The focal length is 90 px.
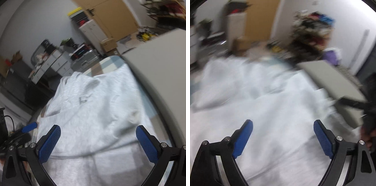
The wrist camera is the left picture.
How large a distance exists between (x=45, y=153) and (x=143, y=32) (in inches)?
72.93

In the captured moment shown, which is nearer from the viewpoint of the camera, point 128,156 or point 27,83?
point 128,156

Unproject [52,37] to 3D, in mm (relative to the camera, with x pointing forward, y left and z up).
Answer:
(1510, 862, 1190)

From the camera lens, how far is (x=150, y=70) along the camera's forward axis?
214 millimetres

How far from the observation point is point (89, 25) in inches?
43.96

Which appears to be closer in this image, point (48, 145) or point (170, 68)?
point (48, 145)

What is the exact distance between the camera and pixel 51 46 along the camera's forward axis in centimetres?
138.9

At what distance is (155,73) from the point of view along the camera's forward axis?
0.195 m

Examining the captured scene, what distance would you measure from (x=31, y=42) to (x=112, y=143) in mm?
2324

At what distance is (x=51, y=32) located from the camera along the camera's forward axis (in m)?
1.429

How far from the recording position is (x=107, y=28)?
1526 millimetres

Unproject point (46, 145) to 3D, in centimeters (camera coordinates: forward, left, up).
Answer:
(7.2, 4.9, -5.2)

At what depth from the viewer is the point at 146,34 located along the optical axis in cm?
101.9

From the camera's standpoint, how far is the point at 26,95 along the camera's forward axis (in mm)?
1761

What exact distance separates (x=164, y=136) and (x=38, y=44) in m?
2.300

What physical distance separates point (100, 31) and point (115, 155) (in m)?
1.530

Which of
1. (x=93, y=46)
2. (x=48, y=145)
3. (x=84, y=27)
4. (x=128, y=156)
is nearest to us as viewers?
(x=48, y=145)

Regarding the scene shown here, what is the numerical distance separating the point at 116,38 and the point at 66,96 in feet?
6.121

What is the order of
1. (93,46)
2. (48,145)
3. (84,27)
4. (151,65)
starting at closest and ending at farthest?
1. (48,145)
2. (151,65)
3. (84,27)
4. (93,46)

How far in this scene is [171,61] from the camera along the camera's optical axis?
0.173 metres

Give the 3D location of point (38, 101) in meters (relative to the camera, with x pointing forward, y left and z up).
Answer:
(1.929, 1.357, -0.189)

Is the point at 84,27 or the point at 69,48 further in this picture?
the point at 69,48

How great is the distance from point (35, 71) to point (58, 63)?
2.284 ft
